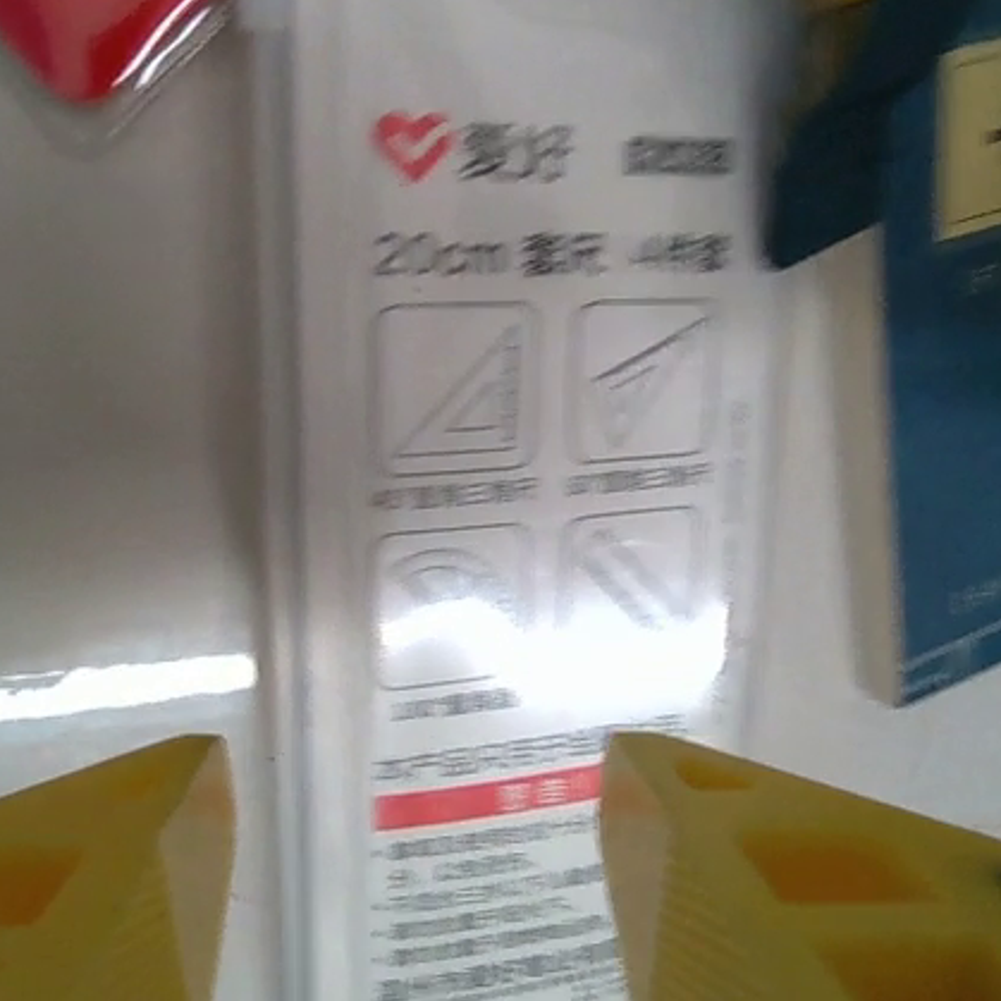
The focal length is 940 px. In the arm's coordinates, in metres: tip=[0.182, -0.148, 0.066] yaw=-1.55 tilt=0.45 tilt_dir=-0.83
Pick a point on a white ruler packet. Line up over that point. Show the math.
White ruler packet: pixel (507, 505)
Spot straight below the gripper: (300, 620)
Gap right in the picture ≈ 0.032 m
Gap up in the picture ≈ 0.015 m
Picture right, in the arm's axes = (cos(yaw), sin(yaw)) = (cos(-1.55), sin(-1.55)) = (0.021, -1.000)
Picture up, in the arm's axes = (-sin(yaw), cos(yaw)) = (1.000, 0.021)
Move = gap right × picture right + gap up × picture up = 0.032 × (0.021, -1.000) + 0.015 × (1.000, 0.021) = (0.016, -0.032) m
Goal = tip + move = (0.182, -0.148) + (0.016, -0.032) = (0.198, -0.180) m
Distance to move = √(0.016² + (-0.032)²) = 0.036 m
Already lined up (within 0.02 m)? 0.036 ≥ 0.02, so no
